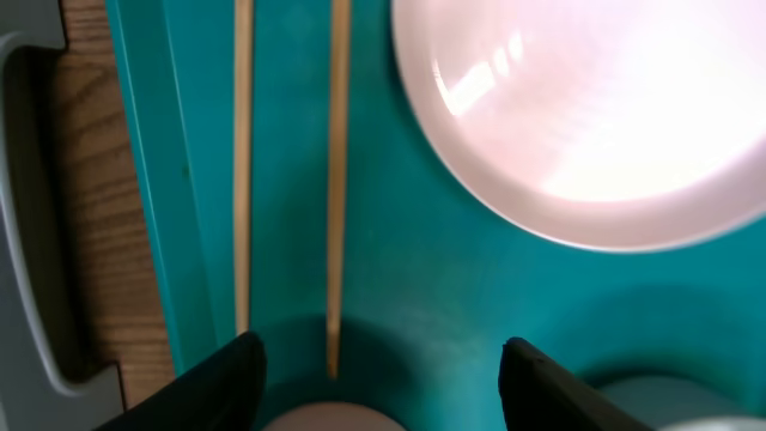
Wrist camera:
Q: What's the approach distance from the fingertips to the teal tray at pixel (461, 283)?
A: 80 mm
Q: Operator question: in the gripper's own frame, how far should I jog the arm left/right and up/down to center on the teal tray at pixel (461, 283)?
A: 37 mm right / 37 mm down
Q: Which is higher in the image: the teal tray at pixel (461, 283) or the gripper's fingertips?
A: the teal tray at pixel (461, 283)
